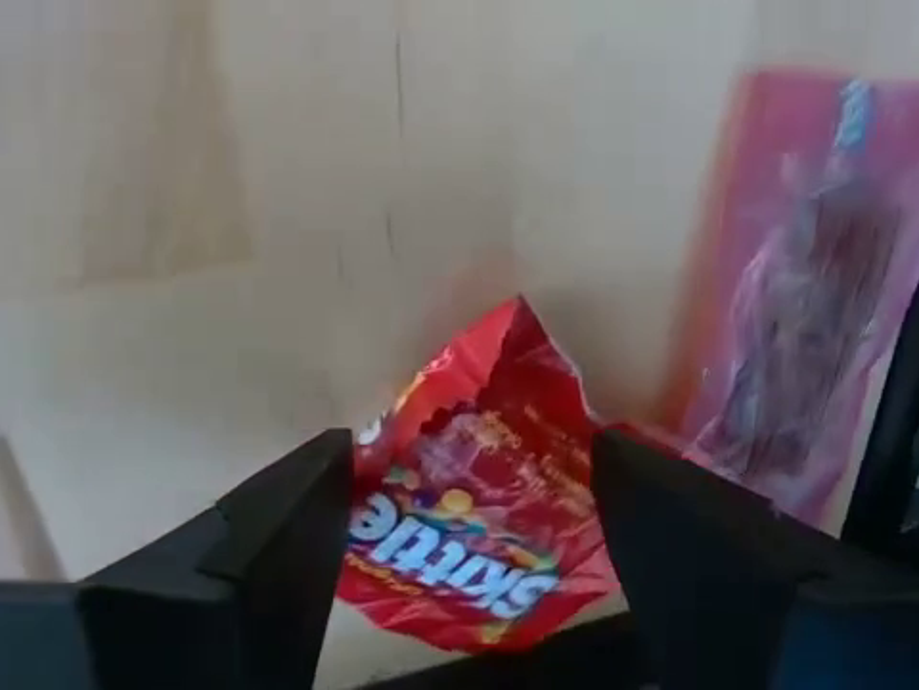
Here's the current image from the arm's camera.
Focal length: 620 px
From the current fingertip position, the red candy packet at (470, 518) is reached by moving zero centimetres to the left, one centimetre down and zero centimetres back.
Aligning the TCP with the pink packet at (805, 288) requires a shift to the right.
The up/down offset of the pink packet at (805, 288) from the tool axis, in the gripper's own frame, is two centimetres up.
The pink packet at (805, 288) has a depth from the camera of thirteen centimetres.
